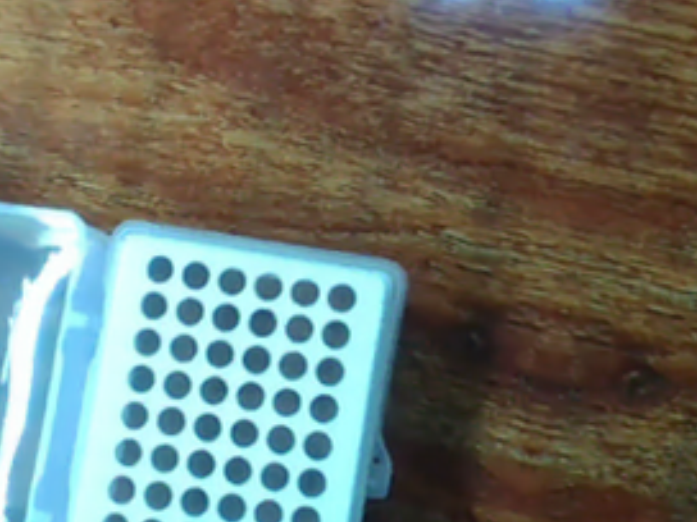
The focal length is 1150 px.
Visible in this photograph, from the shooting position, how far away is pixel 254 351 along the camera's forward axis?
0.32 metres

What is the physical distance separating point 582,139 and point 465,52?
0.05 m

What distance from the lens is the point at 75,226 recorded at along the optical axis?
36.3 cm

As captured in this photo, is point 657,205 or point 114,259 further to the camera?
point 657,205

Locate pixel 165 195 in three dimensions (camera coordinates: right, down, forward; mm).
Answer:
(-61, -22, 384)

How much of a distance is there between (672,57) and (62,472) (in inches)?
9.44

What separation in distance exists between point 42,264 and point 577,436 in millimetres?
184

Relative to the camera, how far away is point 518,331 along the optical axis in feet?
1.25

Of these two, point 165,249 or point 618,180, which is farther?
point 618,180

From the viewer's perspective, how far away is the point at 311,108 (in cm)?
38.8

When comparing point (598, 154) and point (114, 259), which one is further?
point (598, 154)

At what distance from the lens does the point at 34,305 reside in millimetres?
378

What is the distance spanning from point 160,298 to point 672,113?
0.18m

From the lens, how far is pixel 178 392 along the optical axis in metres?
0.32

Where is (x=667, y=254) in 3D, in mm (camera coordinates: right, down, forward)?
(104, -2, 383)

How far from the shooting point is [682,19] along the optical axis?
0.39 metres

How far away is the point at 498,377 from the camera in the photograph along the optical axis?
37.8 cm

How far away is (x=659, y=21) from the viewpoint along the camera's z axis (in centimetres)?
39.0

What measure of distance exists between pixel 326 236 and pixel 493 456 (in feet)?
0.30

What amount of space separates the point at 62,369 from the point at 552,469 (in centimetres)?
15.9

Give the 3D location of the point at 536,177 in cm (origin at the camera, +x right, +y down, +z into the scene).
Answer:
(6.2, -2.7, 38.5)
